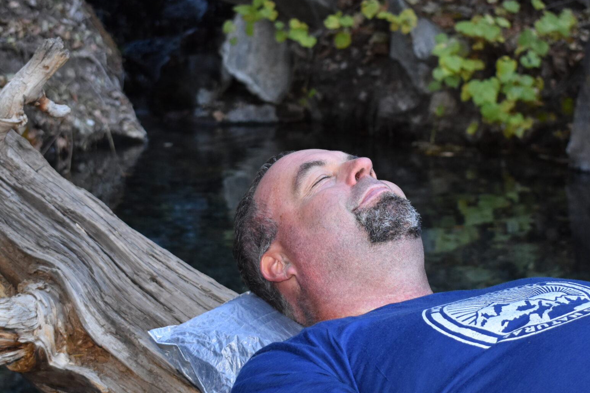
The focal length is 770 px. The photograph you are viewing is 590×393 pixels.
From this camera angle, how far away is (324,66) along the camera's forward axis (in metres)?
9.67

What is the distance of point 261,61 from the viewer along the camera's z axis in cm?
1009

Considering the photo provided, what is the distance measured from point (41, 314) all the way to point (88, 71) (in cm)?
624

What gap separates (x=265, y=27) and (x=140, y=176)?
13.1 feet

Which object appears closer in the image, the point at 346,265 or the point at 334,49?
the point at 346,265

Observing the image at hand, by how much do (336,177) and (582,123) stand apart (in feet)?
18.2

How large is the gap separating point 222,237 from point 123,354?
10.6 ft

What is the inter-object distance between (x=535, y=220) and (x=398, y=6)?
3.68 metres

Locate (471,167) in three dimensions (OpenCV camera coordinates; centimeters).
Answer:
(169, -28, 738)

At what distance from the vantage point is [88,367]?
1.97m

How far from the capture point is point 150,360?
1.93m

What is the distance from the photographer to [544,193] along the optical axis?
6.29 m

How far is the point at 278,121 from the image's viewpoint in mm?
10211

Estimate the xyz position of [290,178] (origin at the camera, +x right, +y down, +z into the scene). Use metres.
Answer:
(-0.01, -0.04, 1.96)

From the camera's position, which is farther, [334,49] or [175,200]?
[334,49]

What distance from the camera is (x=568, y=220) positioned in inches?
216

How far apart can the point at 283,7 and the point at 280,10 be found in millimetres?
75

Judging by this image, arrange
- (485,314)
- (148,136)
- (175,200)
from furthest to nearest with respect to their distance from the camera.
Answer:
(148,136), (175,200), (485,314)

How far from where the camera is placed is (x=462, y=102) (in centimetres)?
823

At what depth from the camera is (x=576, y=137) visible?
6.96 m

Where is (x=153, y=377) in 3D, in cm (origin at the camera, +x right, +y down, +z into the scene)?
(-35, 45, 191)

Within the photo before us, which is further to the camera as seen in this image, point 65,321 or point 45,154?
point 45,154

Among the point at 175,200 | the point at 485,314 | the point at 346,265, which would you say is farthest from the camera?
the point at 175,200
